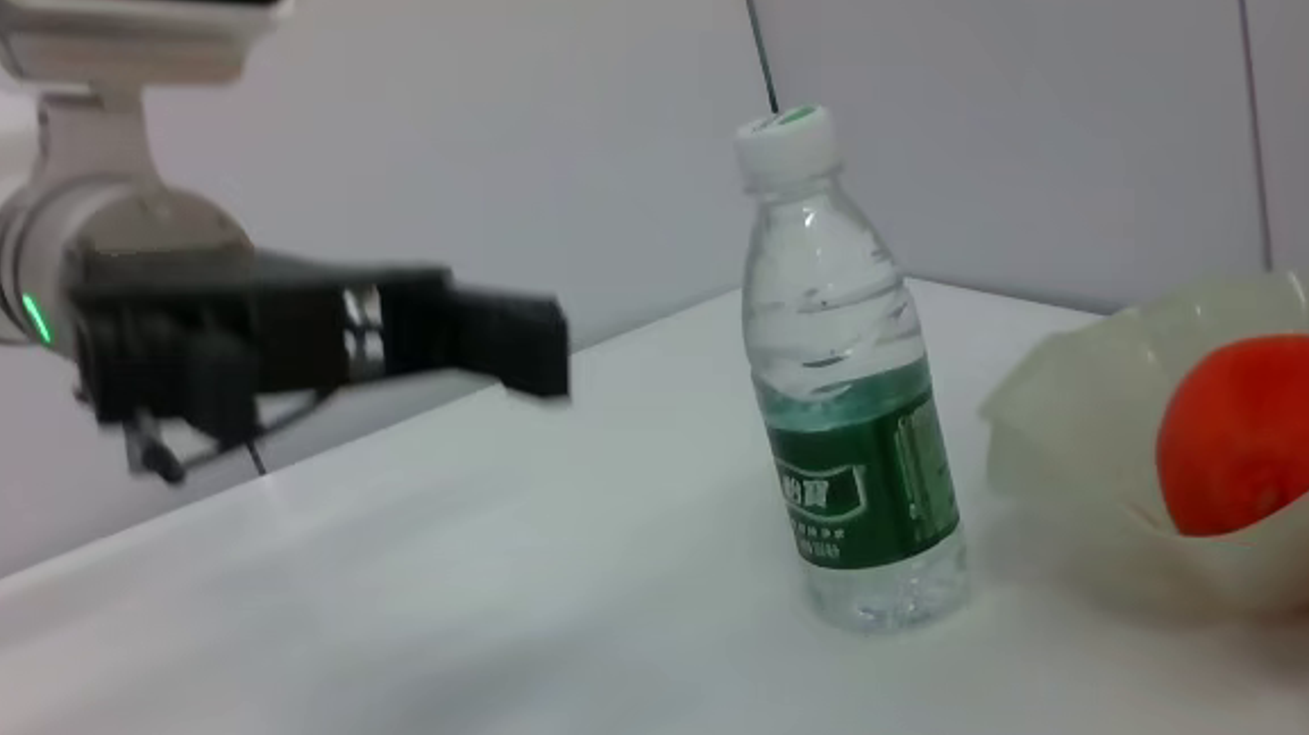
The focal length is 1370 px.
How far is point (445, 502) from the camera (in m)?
0.727
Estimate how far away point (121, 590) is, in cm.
73.5
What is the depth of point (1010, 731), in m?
0.415
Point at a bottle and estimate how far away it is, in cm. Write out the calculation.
Position in the image: (829, 314)
Edge pixels: (788, 112), (893, 628)
Size in the image = √((893 - 788)² + (628 - 112)²) = 527 px
Actual size ≈ 17.9 cm
Depth = focal length · actual size / size in the image = 1370 · 17.9 / 527 = 46.5 cm
